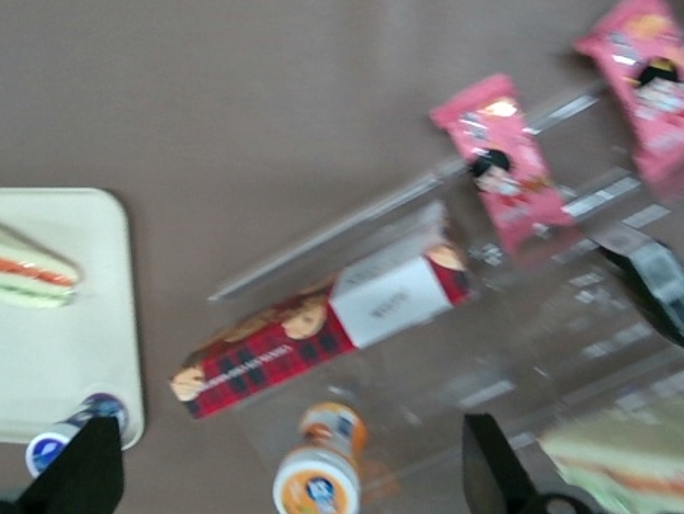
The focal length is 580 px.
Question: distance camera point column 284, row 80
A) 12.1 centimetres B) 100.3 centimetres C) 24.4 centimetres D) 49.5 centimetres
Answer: D

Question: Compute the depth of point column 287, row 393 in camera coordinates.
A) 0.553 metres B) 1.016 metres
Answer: A

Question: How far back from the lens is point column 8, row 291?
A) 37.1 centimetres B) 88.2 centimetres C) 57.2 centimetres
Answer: C

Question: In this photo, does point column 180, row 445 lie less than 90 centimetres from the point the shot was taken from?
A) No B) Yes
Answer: B

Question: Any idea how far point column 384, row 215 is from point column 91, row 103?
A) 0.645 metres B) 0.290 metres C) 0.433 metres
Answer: B

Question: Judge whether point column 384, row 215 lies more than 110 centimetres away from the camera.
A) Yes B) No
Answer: B

